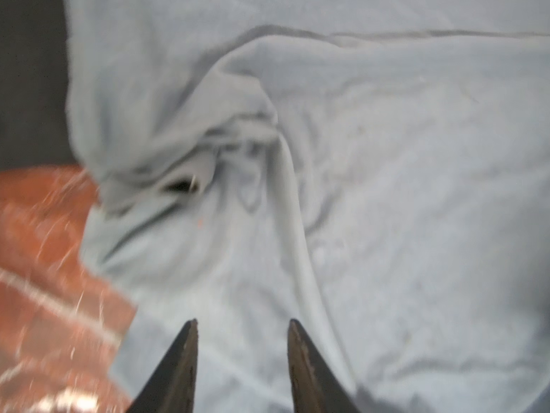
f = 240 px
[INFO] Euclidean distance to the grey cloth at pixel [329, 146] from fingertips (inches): 6.0
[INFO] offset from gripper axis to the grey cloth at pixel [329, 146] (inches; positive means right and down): (2.9, -1.4)
